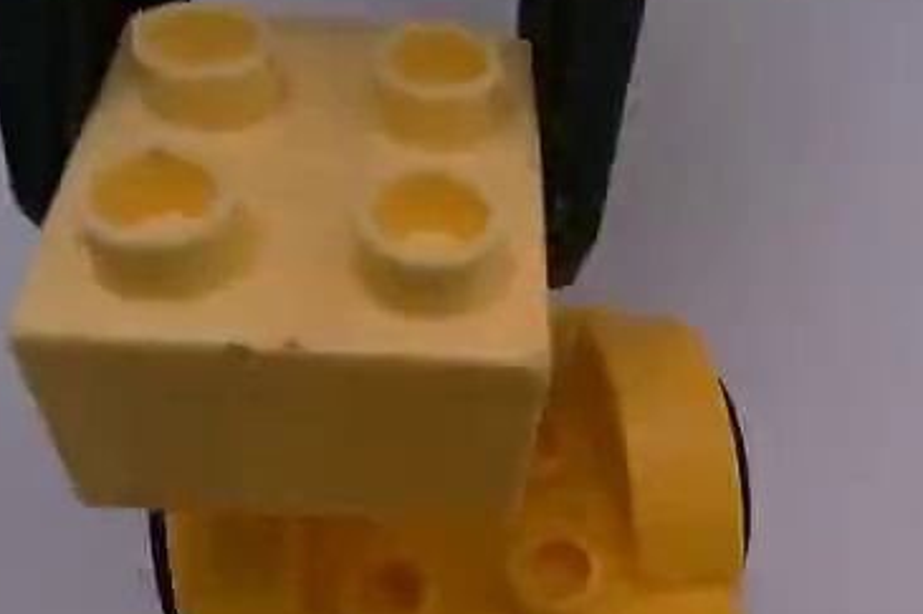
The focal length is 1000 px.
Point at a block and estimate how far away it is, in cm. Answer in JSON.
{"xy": [281, 312], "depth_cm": 6.0}
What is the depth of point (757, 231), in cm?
16.8
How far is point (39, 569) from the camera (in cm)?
12.2
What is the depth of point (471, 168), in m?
0.07
